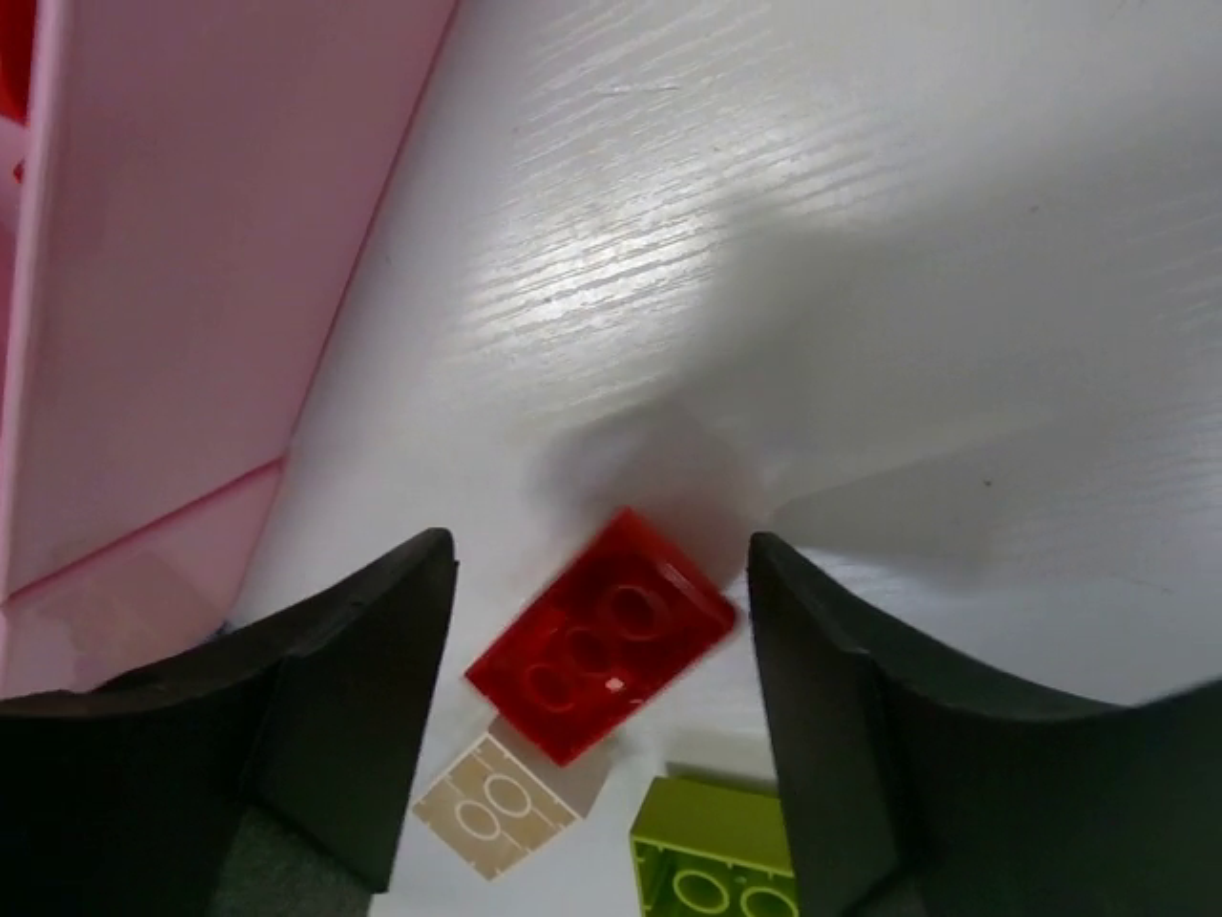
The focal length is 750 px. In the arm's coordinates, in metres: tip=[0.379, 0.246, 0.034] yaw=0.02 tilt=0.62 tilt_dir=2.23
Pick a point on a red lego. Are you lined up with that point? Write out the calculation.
Red lego: at (631, 612)
Spot straight below the gripper: (601, 546)
Offset right in the image ≈ 0.008 m
Offset up in the image ≈ -0.012 m
Image right, in the arm's axes = (cos(yaw), sin(yaw)) = (cos(0.02), sin(0.02)) = (1.000, 0.020)
Image up, in the arm's axes = (-sin(yaw), cos(yaw)) = (-0.020, 1.000)
Move = offset right × image right + offset up × image up = 0.008 × (1.000, 0.020) + (-0.012) × (-0.020, 1.000) = (0.008, -0.012) m
New position = tip + move = (0.379, 0.246) + (0.008, -0.012) = (0.387, 0.234) m
Distance to move = √(0.008² + (-0.012)²) = 0.014 m
Lined up (within 0.02 m)? 0.014 < 0.02, so yes
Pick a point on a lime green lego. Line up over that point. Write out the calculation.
Lime green lego: at (711, 851)
Spot straight below the gripper: (601, 546)
Offset right in the image ≈ 0.027 m
Offset up in the image ≈ -0.070 m
Image right, in the arm's axes = (cos(yaw), sin(yaw)) = (cos(0.02), sin(0.02)) = (1.000, 0.020)
Image up, in the arm's axes = (-sin(yaw), cos(yaw)) = (-0.020, 1.000)
Move = offset right × image right + offset up × image up = 0.027 × (1.000, 0.020) + (-0.070) × (-0.020, 1.000) = (0.028, -0.069) m
New position = tip + move = (0.379, 0.246) + (0.028, -0.069) = (0.407, 0.177) m
Distance to move = √(0.028² + (-0.069)²) = 0.074 m
Lined up to begin with (within 0.02 m)? 0.074 ≥ 0.02, so no
